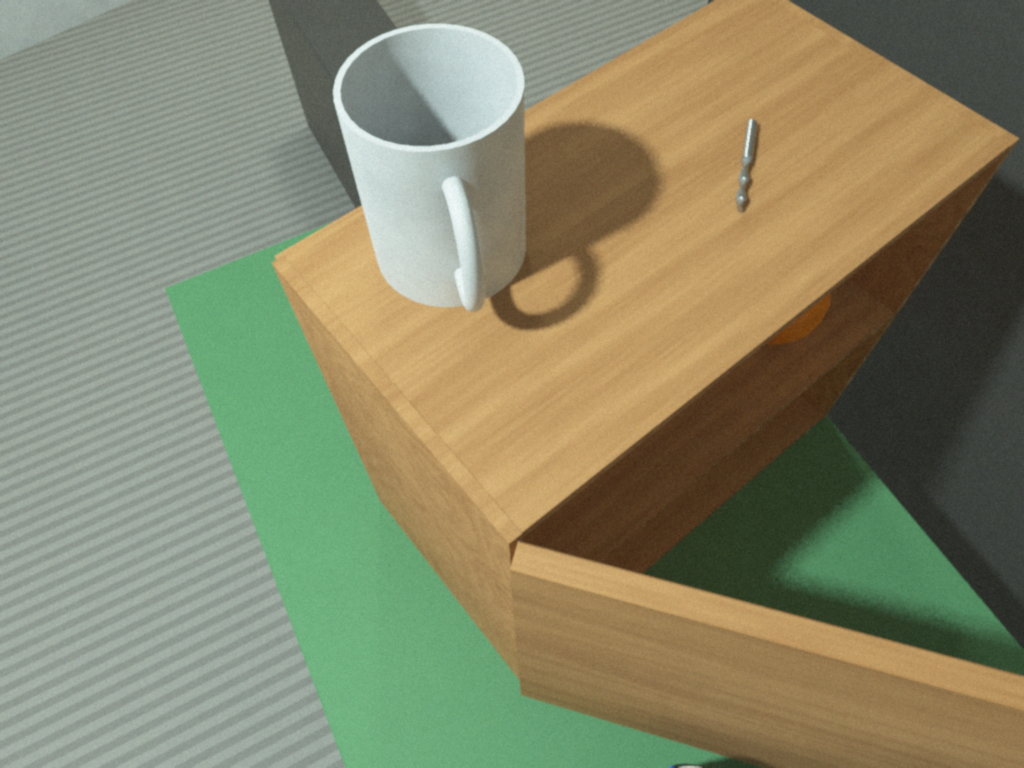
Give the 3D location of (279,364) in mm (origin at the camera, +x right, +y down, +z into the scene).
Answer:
(-252, -21, 839)

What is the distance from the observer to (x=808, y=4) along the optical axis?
827 mm

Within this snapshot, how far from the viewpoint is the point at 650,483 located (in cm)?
56.0

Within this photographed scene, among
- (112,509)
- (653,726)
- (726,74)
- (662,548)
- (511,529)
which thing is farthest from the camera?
(112,509)

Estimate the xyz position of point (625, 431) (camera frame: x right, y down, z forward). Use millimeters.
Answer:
(56, 24, 384)

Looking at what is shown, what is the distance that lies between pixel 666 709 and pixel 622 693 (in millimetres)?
34

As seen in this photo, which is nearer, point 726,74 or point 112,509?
point 726,74

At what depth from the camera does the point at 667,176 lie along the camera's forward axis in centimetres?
47.0

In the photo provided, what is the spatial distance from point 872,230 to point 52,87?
2.45m

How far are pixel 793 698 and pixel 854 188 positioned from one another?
0.958 ft

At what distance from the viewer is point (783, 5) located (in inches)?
21.65

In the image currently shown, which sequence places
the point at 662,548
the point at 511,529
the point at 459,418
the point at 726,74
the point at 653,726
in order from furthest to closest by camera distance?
1. the point at 662,548
2. the point at 653,726
3. the point at 726,74
4. the point at 459,418
5. the point at 511,529

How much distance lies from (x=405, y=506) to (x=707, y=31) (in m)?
0.41

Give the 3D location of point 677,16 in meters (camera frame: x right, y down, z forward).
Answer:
(0.492, -1.093, 2.305)

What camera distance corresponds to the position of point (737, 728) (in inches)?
20.41

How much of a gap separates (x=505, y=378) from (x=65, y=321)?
5.698ft

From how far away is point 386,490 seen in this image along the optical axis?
0.65 m

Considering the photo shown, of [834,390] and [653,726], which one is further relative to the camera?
[834,390]

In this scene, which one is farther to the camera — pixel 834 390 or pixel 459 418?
pixel 834 390

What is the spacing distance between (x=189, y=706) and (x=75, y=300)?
3.288 feet

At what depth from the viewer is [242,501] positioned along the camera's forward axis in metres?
1.56

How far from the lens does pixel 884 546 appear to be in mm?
722

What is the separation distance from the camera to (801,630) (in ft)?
1.09
